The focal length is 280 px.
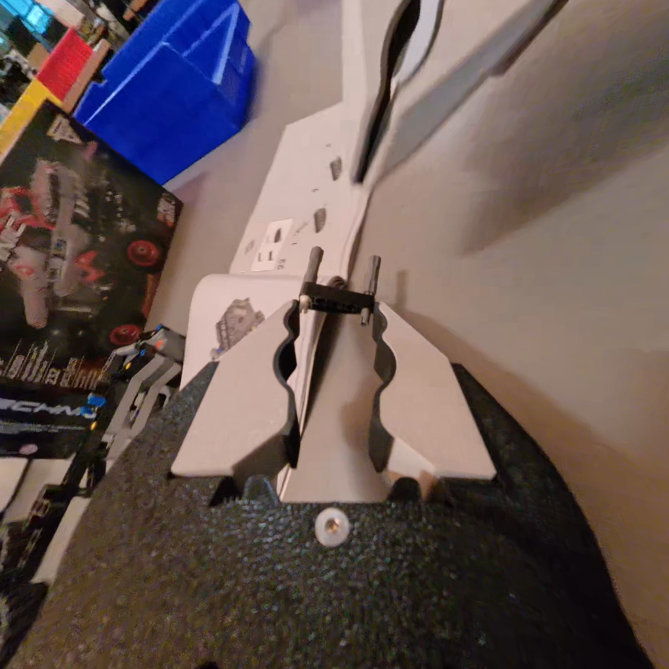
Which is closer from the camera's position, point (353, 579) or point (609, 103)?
point (353, 579)

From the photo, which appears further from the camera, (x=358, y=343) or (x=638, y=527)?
(x=358, y=343)

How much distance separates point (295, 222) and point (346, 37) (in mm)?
162

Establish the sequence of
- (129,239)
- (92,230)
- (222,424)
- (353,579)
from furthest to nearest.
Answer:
(129,239) → (92,230) → (222,424) → (353,579)

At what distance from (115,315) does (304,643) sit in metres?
0.337

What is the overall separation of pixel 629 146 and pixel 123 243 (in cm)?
40.7

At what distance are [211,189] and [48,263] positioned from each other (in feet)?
0.608

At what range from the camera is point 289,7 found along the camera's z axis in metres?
0.444

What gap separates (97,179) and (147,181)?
2.20 inches

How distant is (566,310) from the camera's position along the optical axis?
129 mm

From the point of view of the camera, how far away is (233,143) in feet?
1.200

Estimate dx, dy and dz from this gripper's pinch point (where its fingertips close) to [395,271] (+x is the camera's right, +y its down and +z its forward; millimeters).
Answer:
(39, -26, 27)

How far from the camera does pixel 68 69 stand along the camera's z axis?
4.616 ft

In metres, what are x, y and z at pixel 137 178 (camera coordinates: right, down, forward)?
(-0.228, -0.181, 0.325)

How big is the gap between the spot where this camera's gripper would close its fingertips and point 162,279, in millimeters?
274

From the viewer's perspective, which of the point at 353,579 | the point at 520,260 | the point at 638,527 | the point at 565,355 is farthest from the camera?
the point at 520,260

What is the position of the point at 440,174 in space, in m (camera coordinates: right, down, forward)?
(0.071, -0.107, 0.189)

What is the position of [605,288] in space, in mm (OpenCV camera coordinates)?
(120, -20, 124)

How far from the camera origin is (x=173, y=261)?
333 millimetres

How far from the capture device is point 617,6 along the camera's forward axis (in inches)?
6.59

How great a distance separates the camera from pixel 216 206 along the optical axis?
328 millimetres

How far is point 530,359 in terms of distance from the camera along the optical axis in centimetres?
12.9

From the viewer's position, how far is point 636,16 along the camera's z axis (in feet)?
0.522

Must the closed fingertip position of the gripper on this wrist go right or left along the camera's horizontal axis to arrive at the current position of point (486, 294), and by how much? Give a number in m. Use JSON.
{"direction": "right", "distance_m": 0.080}

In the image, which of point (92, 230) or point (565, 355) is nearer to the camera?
point (565, 355)

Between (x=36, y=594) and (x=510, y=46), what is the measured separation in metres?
0.430

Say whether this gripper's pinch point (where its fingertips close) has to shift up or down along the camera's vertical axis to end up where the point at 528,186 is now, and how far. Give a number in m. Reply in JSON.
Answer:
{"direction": "up", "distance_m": 0.068}
